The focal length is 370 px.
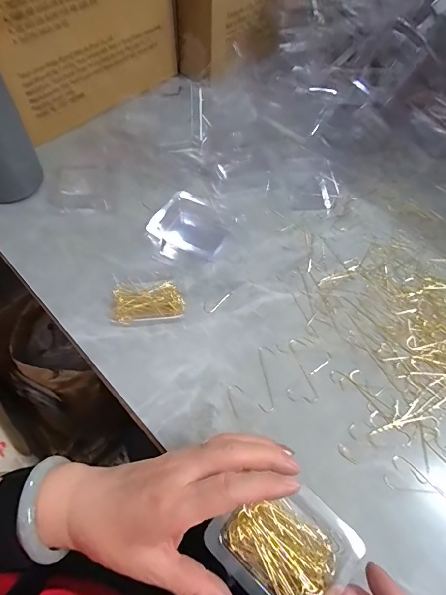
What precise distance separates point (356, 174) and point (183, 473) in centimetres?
43.9

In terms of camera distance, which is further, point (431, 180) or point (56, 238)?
point (431, 180)

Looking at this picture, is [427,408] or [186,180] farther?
[186,180]

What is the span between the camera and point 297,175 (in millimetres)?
495

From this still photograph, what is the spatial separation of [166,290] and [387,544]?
284mm

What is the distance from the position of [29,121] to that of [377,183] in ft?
1.560

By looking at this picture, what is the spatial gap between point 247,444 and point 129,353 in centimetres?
16.2

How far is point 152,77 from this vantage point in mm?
581

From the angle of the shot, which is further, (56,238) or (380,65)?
(380,65)

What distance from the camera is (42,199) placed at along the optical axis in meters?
0.466

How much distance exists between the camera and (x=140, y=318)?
0.372 m

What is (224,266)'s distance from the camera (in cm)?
41.5

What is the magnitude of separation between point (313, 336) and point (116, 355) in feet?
0.646

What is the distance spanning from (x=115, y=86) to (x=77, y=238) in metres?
0.268

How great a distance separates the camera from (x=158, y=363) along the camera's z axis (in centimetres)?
35.7

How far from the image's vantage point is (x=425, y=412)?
13.37 inches

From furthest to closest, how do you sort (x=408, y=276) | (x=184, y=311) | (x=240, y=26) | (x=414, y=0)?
(x=240, y=26)
(x=414, y=0)
(x=408, y=276)
(x=184, y=311)

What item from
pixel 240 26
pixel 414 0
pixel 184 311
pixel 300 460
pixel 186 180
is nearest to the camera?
pixel 300 460

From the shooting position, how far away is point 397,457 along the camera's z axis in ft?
1.045

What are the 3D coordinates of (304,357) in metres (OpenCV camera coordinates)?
(0.080, 0.059, 0.363)

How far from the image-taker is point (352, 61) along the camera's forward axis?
0.532 meters

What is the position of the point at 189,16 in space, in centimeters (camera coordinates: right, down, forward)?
(-5.1, -41.8, 55.6)

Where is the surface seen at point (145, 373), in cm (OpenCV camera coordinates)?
(-7.3, 7.2, 35.1)
